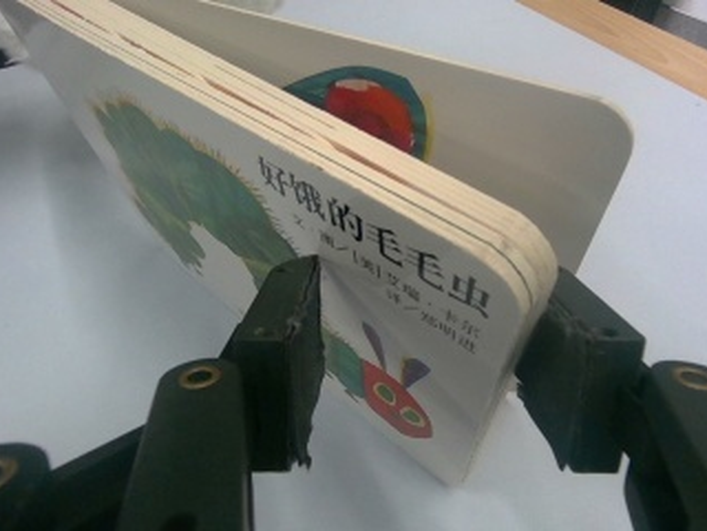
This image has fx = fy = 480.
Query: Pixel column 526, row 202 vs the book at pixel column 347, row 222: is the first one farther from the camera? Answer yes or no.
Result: yes
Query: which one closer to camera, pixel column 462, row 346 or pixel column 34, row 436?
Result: pixel column 462, row 346
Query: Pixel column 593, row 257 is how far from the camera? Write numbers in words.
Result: nine inches
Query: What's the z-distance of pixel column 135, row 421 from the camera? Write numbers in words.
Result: seven inches
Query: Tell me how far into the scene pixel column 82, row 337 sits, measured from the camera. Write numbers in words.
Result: eight inches
